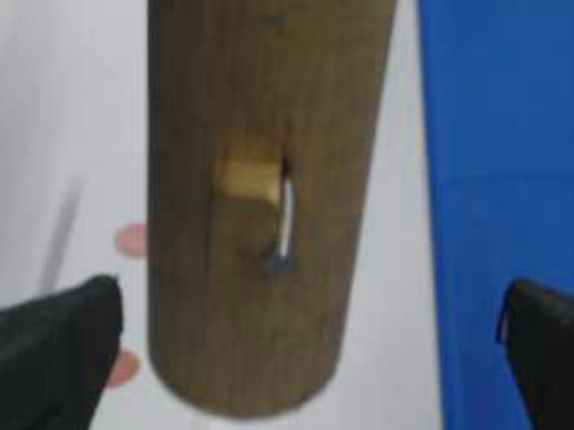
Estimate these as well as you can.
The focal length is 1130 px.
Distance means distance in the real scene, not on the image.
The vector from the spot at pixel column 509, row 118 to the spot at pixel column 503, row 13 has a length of 8.2 centimetres.
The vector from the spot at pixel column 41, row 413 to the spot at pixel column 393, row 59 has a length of 40.3 centimetres.
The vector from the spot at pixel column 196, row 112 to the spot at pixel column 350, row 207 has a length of 3.8 centimetres.
